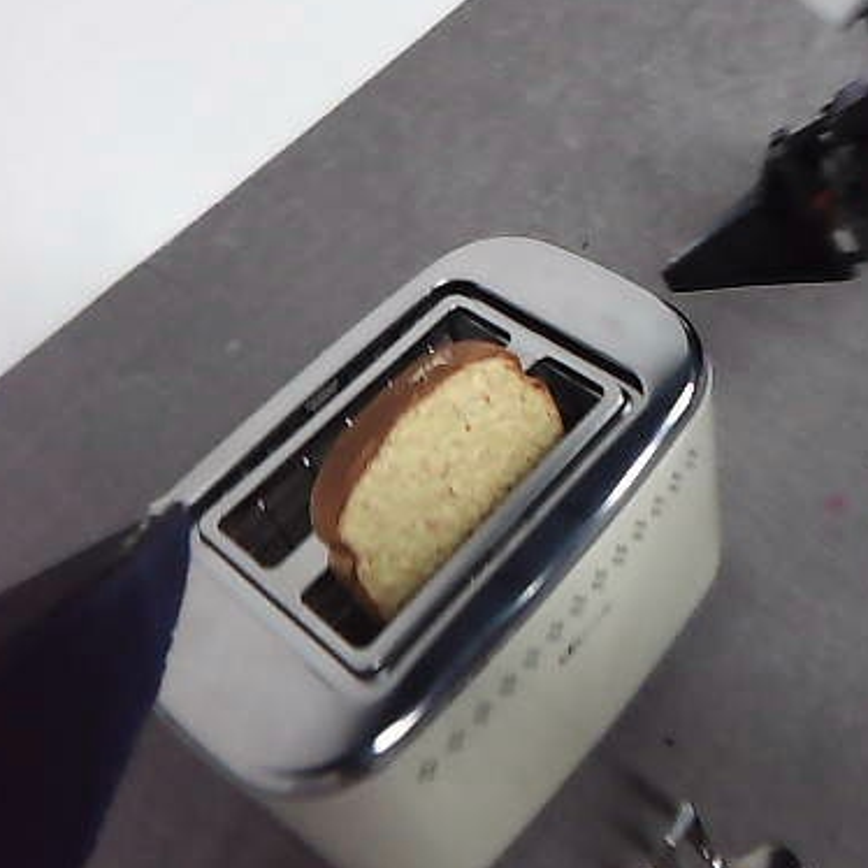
Compared with the bread, is the gripper farther left? Return a boolean. false
Which vertical direction in the image takes the gripper away from the toaster, down or up? up
With the bread as the fixed target, is the toaster moved down or up in the image? up
